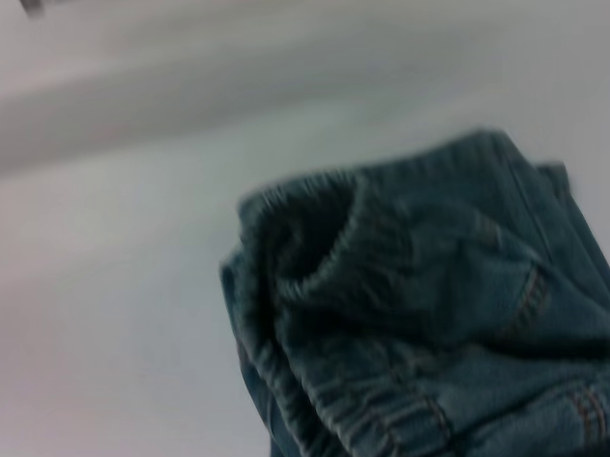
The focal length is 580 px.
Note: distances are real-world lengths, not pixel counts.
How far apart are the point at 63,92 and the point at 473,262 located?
0.931 ft

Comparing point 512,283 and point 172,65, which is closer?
point 512,283

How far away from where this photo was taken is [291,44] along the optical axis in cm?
39.4

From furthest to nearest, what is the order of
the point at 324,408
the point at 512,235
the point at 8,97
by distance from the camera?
1. the point at 8,97
2. the point at 512,235
3. the point at 324,408

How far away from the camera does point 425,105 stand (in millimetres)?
368

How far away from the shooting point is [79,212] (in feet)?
1.159

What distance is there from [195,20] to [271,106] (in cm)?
9.1

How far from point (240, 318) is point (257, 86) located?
18.8cm

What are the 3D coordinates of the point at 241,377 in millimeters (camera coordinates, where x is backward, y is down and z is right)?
(-310, 79, -34)

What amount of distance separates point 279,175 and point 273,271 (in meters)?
0.119

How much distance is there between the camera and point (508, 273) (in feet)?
0.898

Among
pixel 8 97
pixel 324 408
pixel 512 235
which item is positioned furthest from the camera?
pixel 8 97

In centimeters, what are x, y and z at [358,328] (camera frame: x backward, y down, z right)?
(-25.8, 4.4, 2.4)

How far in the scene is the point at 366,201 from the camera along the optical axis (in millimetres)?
241

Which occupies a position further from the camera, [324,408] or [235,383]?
[235,383]

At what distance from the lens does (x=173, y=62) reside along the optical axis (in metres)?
0.394

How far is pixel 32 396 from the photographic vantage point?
31.3 centimetres

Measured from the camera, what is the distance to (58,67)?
1.308 ft

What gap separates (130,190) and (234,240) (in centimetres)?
7.3

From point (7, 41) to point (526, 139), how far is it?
0.352 m

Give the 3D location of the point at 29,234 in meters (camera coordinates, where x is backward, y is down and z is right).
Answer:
(-0.349, 0.003, -0.162)

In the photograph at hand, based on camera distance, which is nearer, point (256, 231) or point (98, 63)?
point (256, 231)

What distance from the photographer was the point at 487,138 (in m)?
0.328
